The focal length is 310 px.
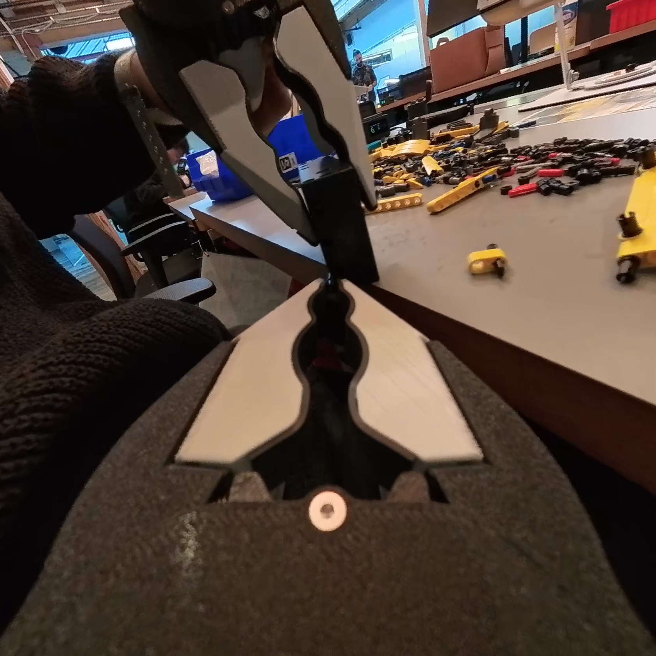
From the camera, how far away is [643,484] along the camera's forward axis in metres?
0.09

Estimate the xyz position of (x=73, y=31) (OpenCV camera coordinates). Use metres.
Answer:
(-3.678, -4.315, 4.410)

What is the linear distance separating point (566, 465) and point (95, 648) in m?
0.13

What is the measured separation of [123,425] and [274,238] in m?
0.21

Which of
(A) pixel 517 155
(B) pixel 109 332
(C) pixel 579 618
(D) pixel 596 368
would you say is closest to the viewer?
(C) pixel 579 618

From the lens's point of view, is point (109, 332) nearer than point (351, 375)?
Yes

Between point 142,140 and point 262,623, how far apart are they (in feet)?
1.04

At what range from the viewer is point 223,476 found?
0.208 ft

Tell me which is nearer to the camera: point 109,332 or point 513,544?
point 513,544

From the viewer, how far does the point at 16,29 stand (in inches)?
162.71

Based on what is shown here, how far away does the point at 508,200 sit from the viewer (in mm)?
198

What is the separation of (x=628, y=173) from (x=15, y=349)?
1.114 ft

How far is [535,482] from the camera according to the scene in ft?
0.20

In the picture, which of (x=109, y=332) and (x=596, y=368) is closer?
(x=596, y=368)

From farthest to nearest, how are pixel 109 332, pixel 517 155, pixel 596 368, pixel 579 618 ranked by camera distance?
1. pixel 517 155
2. pixel 109 332
3. pixel 596 368
4. pixel 579 618

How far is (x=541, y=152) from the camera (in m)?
0.25

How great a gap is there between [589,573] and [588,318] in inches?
3.02

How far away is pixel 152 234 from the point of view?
3.529ft

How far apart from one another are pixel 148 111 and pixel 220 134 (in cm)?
13.0

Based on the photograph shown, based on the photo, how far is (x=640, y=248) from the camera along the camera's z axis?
0.340ft

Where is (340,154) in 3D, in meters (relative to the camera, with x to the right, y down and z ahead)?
(0.007, -0.097, 0.169)

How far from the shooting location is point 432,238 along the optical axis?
0.18 metres

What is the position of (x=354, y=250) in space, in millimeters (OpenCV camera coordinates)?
(13, -38, 149)
